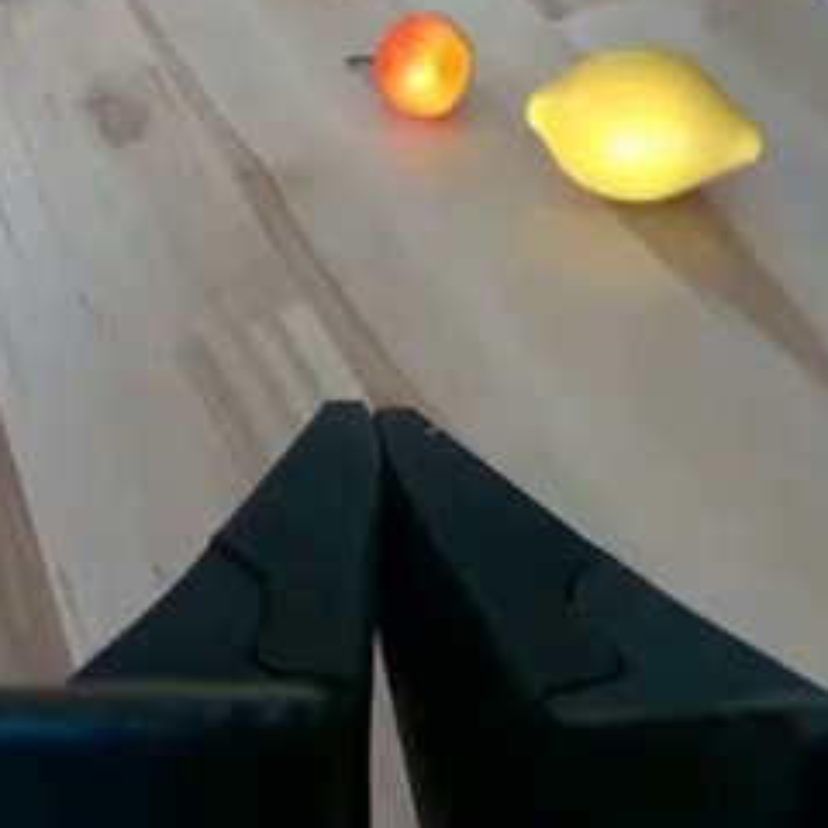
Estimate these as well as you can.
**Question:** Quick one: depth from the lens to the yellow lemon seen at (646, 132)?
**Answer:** 30.8 cm

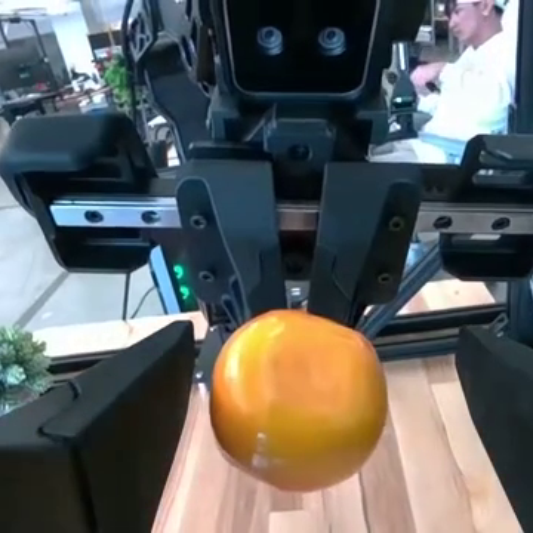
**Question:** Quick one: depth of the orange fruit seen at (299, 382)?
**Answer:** 8.0 cm

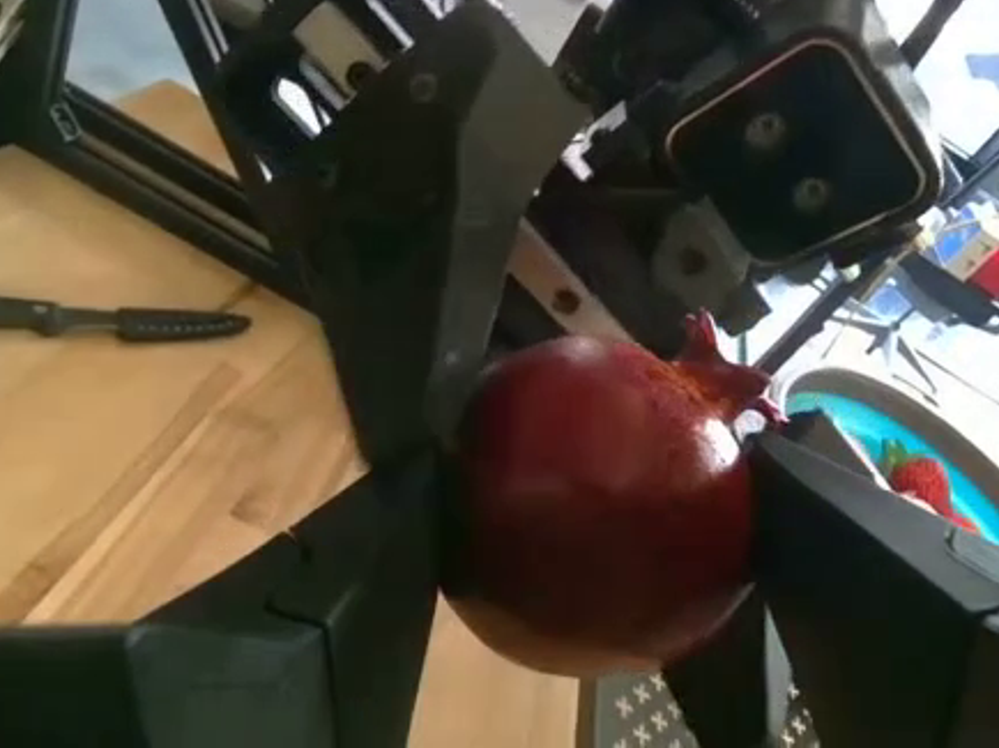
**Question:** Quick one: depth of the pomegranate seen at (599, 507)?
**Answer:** 8.6 cm

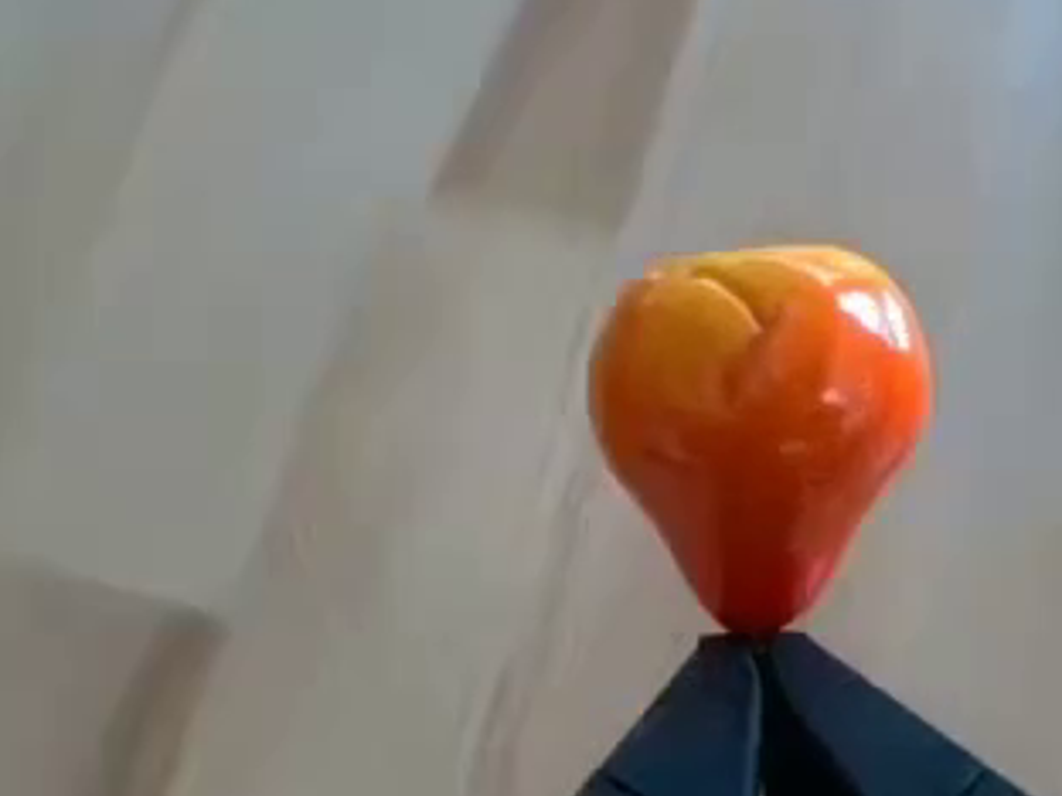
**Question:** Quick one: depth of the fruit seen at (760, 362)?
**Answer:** 9.4 cm

